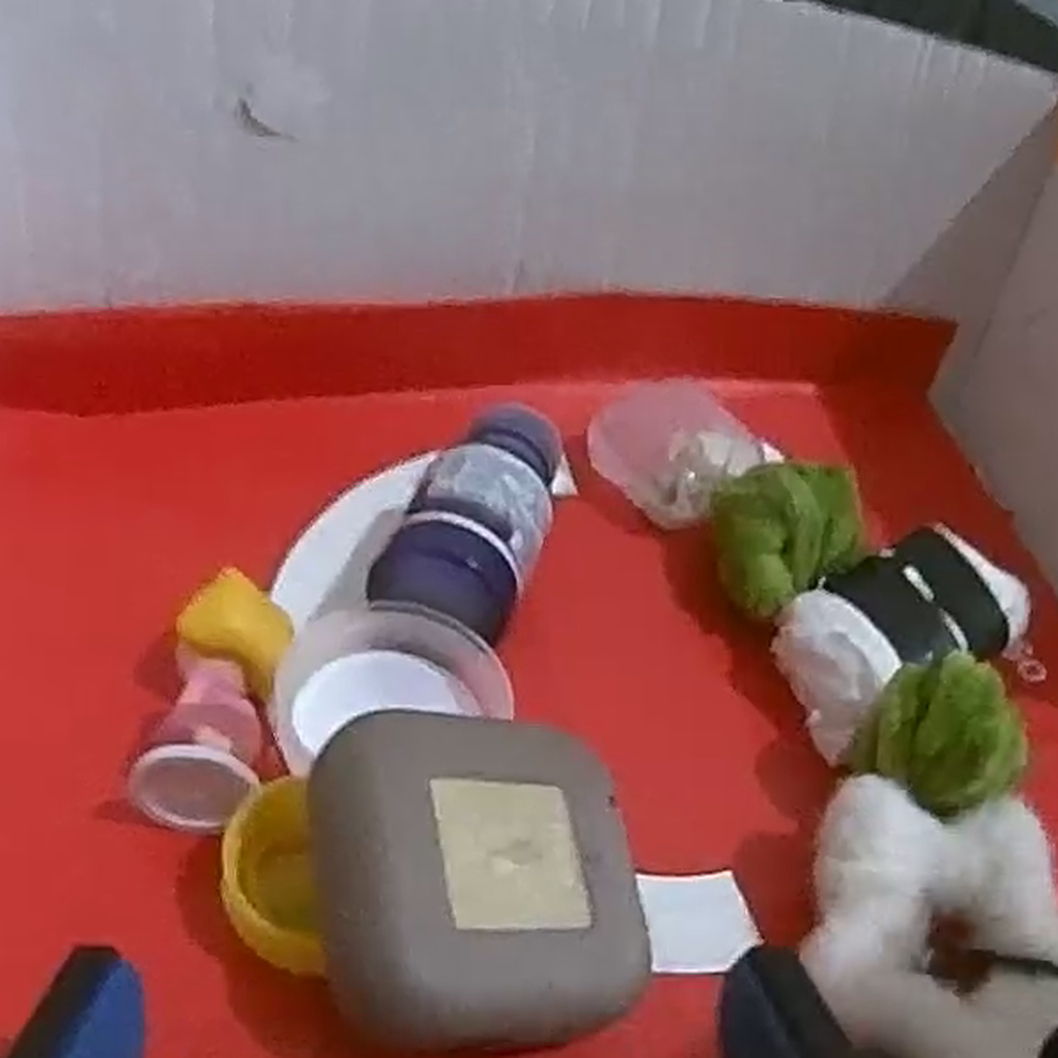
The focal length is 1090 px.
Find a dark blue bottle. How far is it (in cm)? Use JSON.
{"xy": [474, 540], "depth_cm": 19.2}
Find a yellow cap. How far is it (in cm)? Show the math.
Position in the image: (274, 868)
Opposite edges: (255, 785), (275, 970)
Apparent size = sqrt((275 - 255)**2 + (970 - 785)**2) = 186 px
True size ~ 2.8 cm
Distance from the camera = focal length * true size / apparent size = 1090 * 2.8 / 186 = 16.4 cm
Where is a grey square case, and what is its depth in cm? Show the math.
Position in the image: (478, 881)
Opposite edges: (465, 719), (494, 1046)
Apparent size = sqrt((494 - 465)**2 + (1046 - 719)**2) = 328 px
True size ~ 4.6 cm
Distance from the camera = focal length * true size / apparent size = 1090 * 4.6 / 328 = 15.3 cm
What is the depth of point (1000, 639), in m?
0.209
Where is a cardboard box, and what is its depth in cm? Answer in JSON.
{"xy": [359, 114], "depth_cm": 20.2}
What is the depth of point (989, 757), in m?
0.171
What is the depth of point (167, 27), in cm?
17.5
